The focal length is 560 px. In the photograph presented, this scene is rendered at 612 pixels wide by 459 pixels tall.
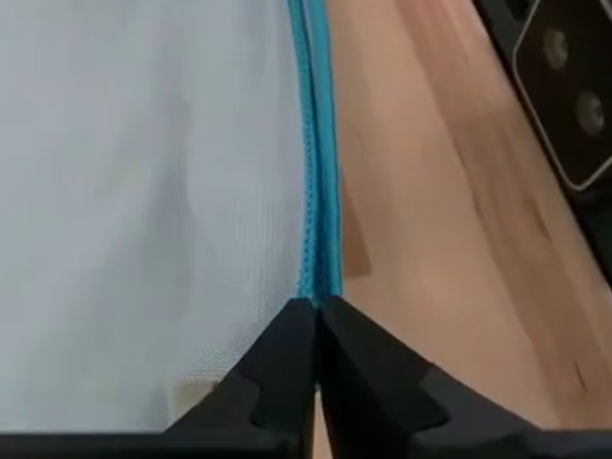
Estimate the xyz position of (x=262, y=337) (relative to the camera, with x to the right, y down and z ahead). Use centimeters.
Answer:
(-0.7, 1.6, 8.5)

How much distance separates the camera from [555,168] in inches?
6.18

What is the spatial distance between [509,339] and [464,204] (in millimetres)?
37

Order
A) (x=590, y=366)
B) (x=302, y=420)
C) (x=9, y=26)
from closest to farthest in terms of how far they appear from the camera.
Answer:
(x=302, y=420), (x=590, y=366), (x=9, y=26)

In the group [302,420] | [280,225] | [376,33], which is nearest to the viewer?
[302,420]

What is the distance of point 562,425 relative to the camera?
135 millimetres

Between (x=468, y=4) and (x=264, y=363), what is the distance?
0.15m

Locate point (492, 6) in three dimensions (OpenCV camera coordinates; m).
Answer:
(0.057, -0.069, 0.177)

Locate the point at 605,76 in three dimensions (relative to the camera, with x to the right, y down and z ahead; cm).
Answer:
(6.1, -3.1, 11.8)

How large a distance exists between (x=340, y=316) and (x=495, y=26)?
0.398 ft

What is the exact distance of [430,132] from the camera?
166mm

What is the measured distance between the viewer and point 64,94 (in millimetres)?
190

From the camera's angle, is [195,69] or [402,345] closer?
[402,345]

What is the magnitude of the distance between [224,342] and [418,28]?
0.373 ft

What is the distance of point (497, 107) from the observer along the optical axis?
0.17 m

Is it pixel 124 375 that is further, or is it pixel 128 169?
pixel 128 169

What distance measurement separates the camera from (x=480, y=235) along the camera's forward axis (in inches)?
6.04

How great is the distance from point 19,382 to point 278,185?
3.71 inches

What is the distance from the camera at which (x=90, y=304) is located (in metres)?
0.16

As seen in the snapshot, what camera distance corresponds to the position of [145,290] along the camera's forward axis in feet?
0.52

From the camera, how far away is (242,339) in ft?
0.50

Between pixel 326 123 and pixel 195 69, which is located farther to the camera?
pixel 195 69

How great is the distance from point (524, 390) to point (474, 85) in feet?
0.28
